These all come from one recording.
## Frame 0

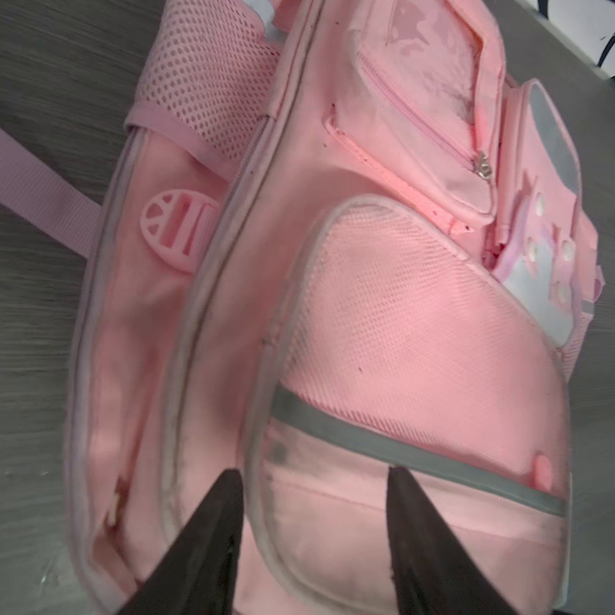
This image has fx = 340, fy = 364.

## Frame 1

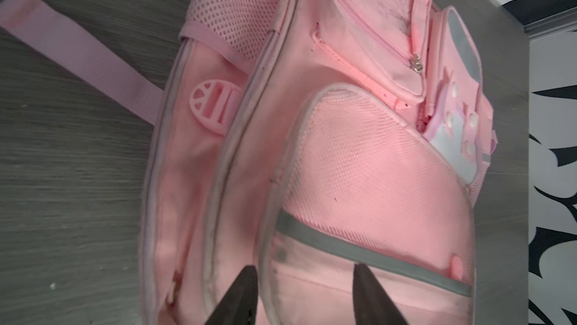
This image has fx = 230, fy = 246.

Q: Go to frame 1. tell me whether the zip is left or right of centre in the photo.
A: right
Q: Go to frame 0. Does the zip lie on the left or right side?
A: right
